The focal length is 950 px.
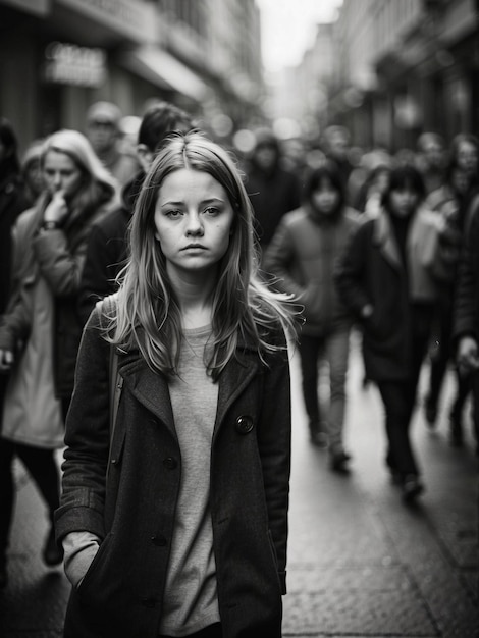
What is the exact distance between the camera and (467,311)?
14.9 feet

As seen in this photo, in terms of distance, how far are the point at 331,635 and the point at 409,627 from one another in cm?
36

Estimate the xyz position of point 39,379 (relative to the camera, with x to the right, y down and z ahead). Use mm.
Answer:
(-946, 286, 4465)

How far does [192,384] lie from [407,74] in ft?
104

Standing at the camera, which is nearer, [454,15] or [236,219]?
[236,219]

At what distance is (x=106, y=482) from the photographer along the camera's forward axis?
2.41m

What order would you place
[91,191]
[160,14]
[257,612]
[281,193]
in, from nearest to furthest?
[257,612]
[91,191]
[281,193]
[160,14]

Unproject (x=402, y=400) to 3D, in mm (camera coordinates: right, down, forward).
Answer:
(1052, 525, 6121)

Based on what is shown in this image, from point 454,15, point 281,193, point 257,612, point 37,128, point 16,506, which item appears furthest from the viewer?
point 454,15

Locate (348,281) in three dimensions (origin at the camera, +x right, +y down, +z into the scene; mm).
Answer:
(720, -247, 6273)

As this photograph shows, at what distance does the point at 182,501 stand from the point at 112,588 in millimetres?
264

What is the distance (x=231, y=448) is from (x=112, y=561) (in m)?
0.39

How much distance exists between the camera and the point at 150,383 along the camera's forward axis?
7.71 ft

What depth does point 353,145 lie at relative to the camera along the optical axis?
188 ft

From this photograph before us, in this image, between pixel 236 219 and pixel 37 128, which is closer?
pixel 236 219

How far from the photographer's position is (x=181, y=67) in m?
36.1

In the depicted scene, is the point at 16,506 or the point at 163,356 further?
the point at 16,506

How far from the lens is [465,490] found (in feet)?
20.1

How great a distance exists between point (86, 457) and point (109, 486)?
0.12m

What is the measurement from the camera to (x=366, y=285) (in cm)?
627

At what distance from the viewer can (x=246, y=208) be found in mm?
2523

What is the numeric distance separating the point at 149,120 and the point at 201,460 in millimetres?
1999

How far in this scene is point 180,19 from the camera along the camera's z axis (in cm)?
3847
